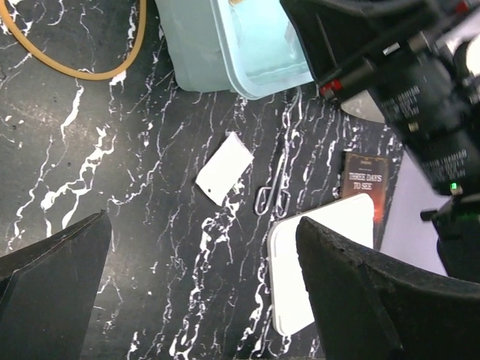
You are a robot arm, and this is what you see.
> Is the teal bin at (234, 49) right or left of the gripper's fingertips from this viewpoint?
Right
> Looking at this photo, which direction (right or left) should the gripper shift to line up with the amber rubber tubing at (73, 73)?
Left
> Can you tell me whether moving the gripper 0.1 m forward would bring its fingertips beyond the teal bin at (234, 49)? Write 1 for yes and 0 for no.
0
